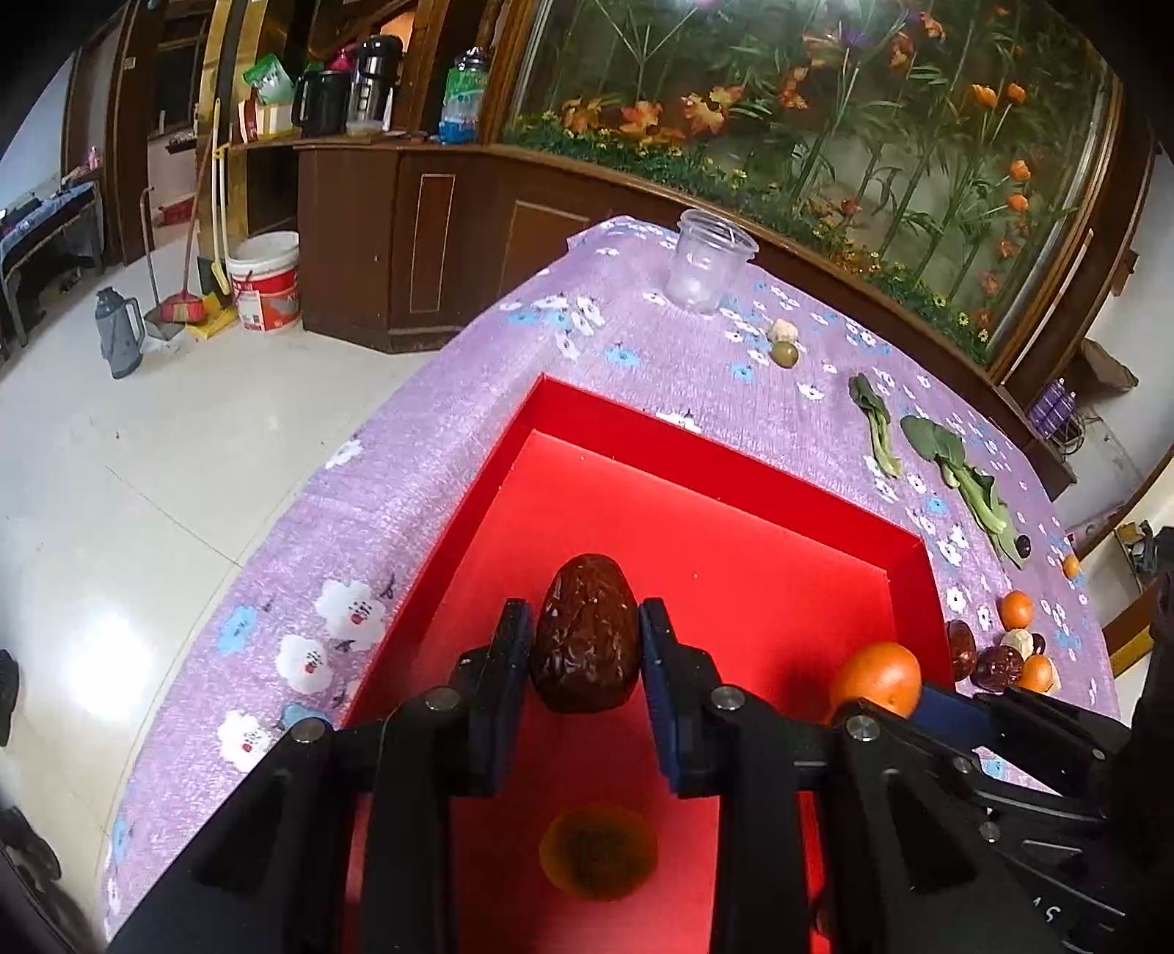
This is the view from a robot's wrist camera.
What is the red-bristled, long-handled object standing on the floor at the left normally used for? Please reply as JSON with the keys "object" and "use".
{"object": "broom", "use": "sweeping floors"}
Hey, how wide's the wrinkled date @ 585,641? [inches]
~1.0 inches.
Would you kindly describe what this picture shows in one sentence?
A gripper holds a wrinkled, dark reddish-brown date over a red box on a table with a purple floral cloth, with small fruits and leafy greens to the right and a room with wooden cabinets behind.
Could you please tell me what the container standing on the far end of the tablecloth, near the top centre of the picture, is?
A clear plastic cup
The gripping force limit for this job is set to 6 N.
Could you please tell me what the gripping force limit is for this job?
6 N
